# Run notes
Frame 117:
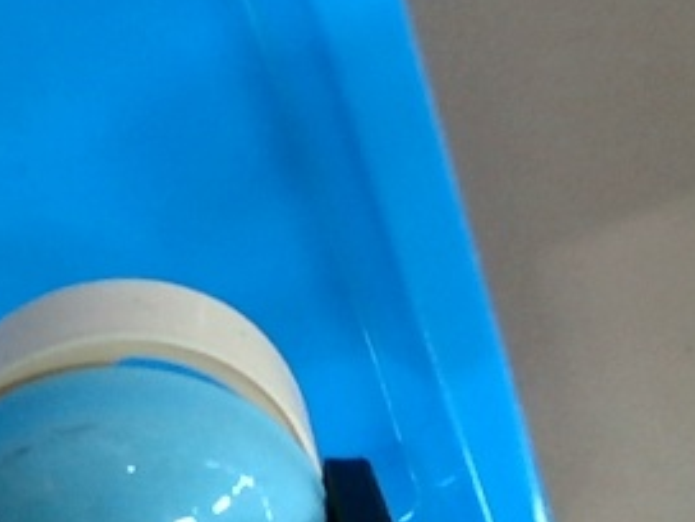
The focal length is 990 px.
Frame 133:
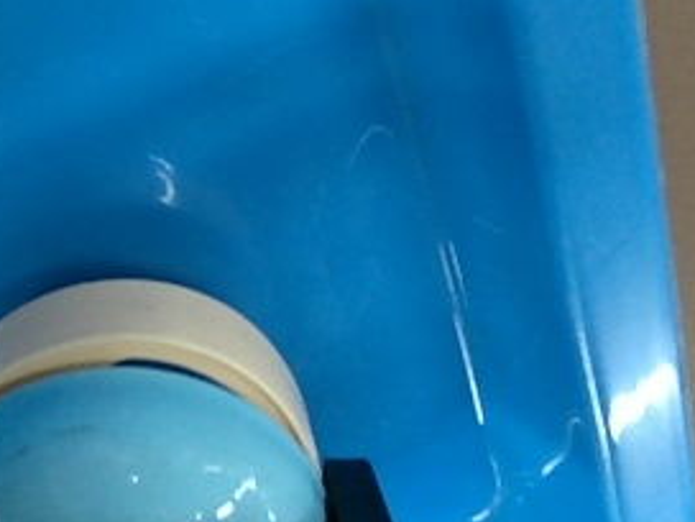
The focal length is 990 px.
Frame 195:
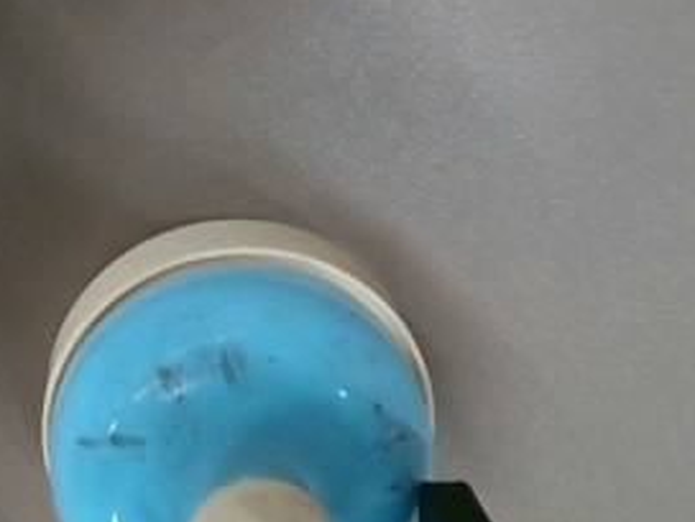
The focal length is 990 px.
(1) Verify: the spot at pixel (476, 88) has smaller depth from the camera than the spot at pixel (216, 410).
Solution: Nope
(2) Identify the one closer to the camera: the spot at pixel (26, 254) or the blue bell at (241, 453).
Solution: The blue bell at (241, 453)
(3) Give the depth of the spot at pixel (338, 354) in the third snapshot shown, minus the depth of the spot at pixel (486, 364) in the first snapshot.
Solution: -6.2 cm
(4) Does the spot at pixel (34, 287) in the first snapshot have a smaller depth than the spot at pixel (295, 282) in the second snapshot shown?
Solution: Nope
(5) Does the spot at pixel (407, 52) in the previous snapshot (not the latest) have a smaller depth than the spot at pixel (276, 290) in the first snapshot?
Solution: Yep
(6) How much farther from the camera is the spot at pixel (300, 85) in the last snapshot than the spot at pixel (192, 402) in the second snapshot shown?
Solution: 2.6 cm
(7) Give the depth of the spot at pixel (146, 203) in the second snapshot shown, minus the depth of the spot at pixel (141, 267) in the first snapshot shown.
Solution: -6.5 cm
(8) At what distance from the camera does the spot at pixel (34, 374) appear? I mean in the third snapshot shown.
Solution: 16.4 cm
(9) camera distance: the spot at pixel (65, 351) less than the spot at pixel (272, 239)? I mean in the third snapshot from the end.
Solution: Yep
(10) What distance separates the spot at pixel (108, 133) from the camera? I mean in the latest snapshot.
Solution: 15.2 cm
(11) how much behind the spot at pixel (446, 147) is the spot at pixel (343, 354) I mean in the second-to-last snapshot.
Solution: 2.4 cm
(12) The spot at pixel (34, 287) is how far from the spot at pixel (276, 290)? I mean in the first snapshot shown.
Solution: 5.3 cm
